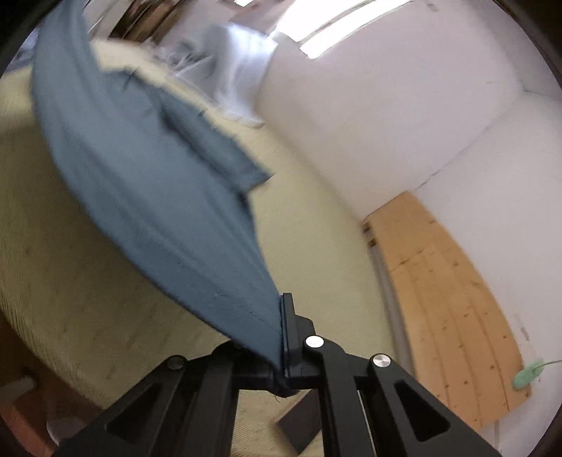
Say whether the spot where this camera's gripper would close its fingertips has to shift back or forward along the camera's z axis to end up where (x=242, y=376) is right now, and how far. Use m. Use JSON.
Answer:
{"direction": "back", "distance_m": 0.062}

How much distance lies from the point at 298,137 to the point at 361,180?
20.62 inches

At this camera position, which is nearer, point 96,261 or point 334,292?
point 96,261

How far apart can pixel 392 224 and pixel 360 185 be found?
37.0 cm

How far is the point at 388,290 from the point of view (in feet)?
3.19

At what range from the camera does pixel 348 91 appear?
1090mm

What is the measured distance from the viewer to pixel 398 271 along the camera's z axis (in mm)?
970

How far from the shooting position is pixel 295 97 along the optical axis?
46.02 inches

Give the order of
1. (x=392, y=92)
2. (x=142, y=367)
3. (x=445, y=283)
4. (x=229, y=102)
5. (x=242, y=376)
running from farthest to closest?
(x=392, y=92)
(x=229, y=102)
(x=445, y=283)
(x=142, y=367)
(x=242, y=376)

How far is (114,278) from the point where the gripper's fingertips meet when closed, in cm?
21.0

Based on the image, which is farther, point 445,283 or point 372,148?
point 372,148

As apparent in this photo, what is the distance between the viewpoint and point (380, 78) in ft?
3.24

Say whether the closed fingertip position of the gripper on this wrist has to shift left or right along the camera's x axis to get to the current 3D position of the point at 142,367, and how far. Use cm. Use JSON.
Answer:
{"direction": "left", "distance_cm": 14.6}

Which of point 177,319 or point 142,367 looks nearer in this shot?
point 142,367

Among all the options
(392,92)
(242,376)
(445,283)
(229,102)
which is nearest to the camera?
(242,376)

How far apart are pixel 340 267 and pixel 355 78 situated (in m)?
1.21

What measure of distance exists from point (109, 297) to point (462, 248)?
4.129ft

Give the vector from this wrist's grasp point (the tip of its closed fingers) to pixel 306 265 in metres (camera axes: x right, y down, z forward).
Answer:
(0.075, 0.020, 0.446)

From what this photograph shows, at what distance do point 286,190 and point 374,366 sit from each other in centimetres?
75.2

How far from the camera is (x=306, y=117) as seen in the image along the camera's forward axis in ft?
4.05

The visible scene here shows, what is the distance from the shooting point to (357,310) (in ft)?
2.16

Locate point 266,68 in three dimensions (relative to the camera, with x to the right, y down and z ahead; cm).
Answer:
(-6.8, -104.9, 98.8)

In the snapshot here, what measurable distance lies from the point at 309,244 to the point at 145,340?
541 millimetres

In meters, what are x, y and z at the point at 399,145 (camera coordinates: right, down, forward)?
(0.840, -0.680, 1.214)

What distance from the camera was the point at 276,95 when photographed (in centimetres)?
117.7

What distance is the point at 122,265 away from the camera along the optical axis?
0.725 ft

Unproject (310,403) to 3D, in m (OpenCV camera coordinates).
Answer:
(0.056, 0.274, 0.300)
